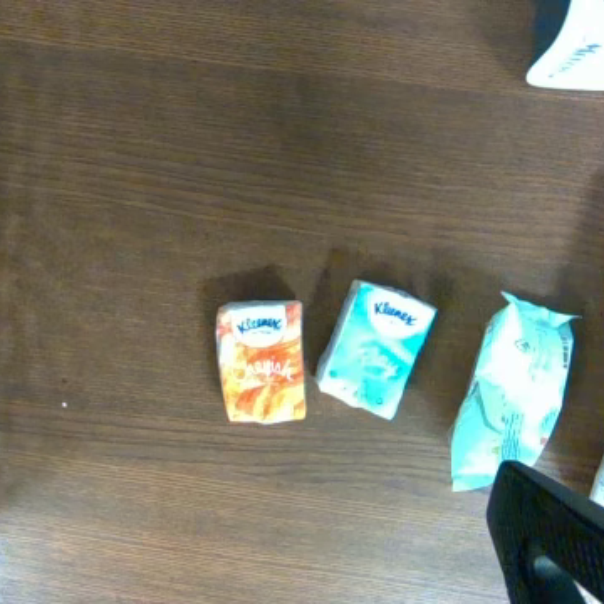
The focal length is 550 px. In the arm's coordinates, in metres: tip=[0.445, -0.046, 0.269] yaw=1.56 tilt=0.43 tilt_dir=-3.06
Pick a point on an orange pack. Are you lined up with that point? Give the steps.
Orange pack: at (259, 326)
Going straight down, the gripper lands at: (239, 347)
Offset right in the image ≈ 0.013 m
Offset up in the image ≈ 0.014 m
Image right, in the arm's axes = (cos(yaw), sin(yaw)) = (cos(1.56), sin(1.56)) = (0.011, 1.000)
Image up, in the arm's axes = (-sin(yaw), cos(yaw)) = (-1.000, 0.011)
Move = offset right × image right + offset up × image up = 0.013 × (0.011, 1.000) + 0.014 × (-1.000, 0.011) = (-0.014, 0.013) m
Goal = tip + move = (0.445, -0.046) + (-0.014, 0.013) = (0.431, -0.033) m
Length of the move = √((-0.014)² + 0.013²) = 0.019 m
Lined up (within 0.02 m)? 0.019 < 0.02, so yes
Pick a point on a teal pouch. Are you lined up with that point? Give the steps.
Teal pouch: at (512, 405)
Going straight down, the gripper lands at: (239, 347)
Offset right in the image ≈ 0.165 m
Offset up in the image ≈ -0.030 m
Image right, in the arm's axes = (cos(yaw), sin(yaw)) = (cos(1.56), sin(1.56)) = (0.011, 1.000)
Image up, in the arm's axes = (-sin(yaw), cos(yaw)) = (-1.000, 0.011)
Move = offset right × image right + offset up × image up = 0.165 × (0.011, 1.000) + (-0.030) × (-1.000, 0.011) = (0.032, 0.165) m
Goal = tip + move = (0.445, -0.046) + (0.032, 0.165) = (0.477, 0.119) m
Length of the move = √(0.032² + 0.165²) = 0.168 m
Lined up (within 0.02 m)? 0.168 ≥ 0.02, so no
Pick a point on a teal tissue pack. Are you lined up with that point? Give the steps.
Teal tissue pack: at (385, 321)
Going straight down, the gripper lands at: (239, 347)
Offset right in the image ≈ 0.091 m
Offset up in the image ≈ 0.019 m
Image right, in the arm's axes = (cos(yaw), sin(yaw)) = (cos(1.56), sin(1.56)) = (0.011, 1.000)
Image up, in the arm's axes = (-sin(yaw), cos(yaw)) = (-1.000, 0.011)
Move = offset right × image right + offset up × image up = 0.091 × (0.011, 1.000) + 0.019 × (-1.000, 0.011) = (-0.018, 0.091) m
Goal = tip + move = (0.445, -0.046) + (-0.018, 0.091) = (0.427, 0.045) m
Length of the move = √((-0.018)² + 0.091²) = 0.093 m
Lined up (within 0.02 m)? 0.093 ≥ 0.02, so no
